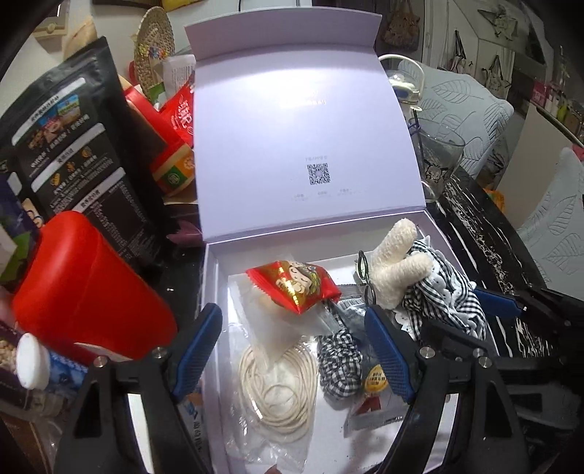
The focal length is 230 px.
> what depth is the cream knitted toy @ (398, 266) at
The estimated depth of the cream knitted toy @ (398, 266) from the camera is 14 centimetres.
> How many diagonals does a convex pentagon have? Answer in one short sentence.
A convex pentagon has five diagonals.
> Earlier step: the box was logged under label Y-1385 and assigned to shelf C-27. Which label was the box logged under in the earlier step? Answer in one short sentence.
The box was logged under label Y-1385.
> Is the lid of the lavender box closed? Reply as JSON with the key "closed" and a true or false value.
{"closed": false}
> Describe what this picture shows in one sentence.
Black gripper jaws reach towards an open lavender box holding a coiled cream cord, a small red packet and other bagged items, with a large red object and packets to the left.
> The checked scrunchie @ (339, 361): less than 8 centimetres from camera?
No
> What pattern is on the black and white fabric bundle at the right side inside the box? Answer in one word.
Striped
